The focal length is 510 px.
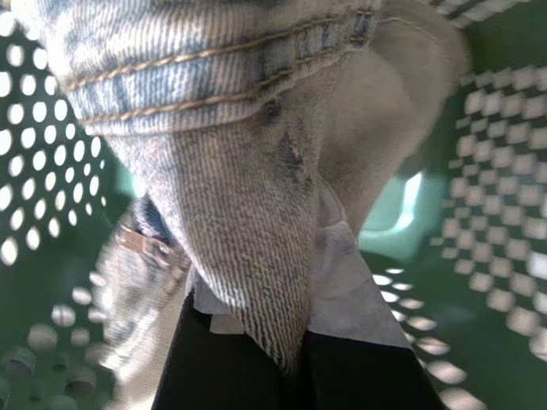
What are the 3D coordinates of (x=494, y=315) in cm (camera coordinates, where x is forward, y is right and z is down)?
(36.2, 14.4, 7.3)

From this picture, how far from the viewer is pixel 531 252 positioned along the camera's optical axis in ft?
1.140

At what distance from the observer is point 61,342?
0.311m

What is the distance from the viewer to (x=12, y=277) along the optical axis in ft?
1.065

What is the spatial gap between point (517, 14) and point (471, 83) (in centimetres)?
8.1

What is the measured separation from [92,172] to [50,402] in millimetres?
202

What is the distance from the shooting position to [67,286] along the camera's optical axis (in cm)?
35.3

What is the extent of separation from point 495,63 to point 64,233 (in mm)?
336

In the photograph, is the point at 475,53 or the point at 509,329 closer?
the point at 509,329

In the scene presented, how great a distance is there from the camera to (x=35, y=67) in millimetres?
337

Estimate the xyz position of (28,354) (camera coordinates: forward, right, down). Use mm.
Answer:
(293, -143, 87)

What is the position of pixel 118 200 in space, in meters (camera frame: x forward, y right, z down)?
(0.460, -0.141, -0.004)

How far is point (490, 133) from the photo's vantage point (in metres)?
0.398

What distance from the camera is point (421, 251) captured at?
1.545 feet

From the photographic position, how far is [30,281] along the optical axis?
33.5cm

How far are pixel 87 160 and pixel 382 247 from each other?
27.6 centimetres

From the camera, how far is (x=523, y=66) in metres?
0.354

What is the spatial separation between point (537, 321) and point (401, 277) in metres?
0.132

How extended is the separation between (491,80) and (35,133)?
32.6 cm
